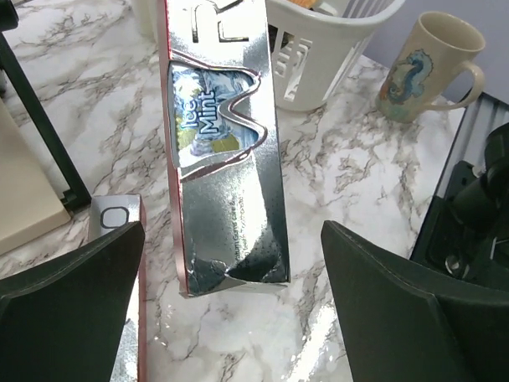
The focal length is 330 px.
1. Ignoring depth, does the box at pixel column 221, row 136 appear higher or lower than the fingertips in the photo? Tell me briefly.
The box at pixel column 221, row 136 is higher in the photo.
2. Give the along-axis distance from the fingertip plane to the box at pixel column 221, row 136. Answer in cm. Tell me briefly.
2.9 centimeters from the fingertips.
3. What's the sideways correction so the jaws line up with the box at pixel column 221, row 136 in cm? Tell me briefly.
Just about 0.3 centimeters left.
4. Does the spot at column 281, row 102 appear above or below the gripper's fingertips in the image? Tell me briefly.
The spot at column 281, row 102 appears above the gripper's fingertips in the image.
